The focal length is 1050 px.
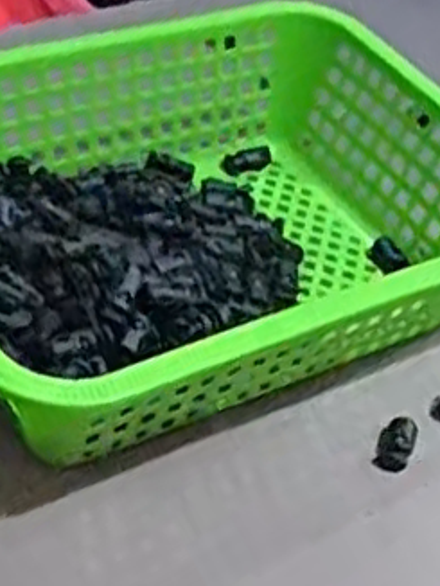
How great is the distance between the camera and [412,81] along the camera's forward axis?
22.10 inches

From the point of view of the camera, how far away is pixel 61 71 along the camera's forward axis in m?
0.541

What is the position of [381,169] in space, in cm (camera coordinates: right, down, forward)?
(8.7, -6.5, 58.4)

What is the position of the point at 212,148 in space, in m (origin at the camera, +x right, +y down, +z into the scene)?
(-0.004, -0.082, 0.621)

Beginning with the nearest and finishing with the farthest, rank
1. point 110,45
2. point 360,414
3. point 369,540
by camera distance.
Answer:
point 369,540 → point 360,414 → point 110,45

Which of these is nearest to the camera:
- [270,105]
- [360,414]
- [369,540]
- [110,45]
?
[369,540]

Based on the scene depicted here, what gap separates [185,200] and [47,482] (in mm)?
191

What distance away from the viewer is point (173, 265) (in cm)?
52.2

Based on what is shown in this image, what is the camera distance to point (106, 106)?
566mm

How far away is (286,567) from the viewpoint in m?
0.422

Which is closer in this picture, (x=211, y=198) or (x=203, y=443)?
(x=203, y=443)

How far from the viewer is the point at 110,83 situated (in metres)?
0.559

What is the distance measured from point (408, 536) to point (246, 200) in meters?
0.222

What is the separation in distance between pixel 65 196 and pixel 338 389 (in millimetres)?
171

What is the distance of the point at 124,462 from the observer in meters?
0.453

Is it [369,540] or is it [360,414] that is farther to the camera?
[360,414]

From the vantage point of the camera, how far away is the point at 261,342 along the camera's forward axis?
410mm

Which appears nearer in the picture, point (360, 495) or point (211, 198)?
point (360, 495)

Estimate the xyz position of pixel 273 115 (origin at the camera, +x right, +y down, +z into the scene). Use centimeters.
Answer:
(3.1, -10.2, 63.4)

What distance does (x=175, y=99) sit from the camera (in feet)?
1.927

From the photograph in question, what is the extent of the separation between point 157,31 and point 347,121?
0.116 meters

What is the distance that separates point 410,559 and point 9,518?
0.169 m

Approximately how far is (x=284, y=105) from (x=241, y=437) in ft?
0.767
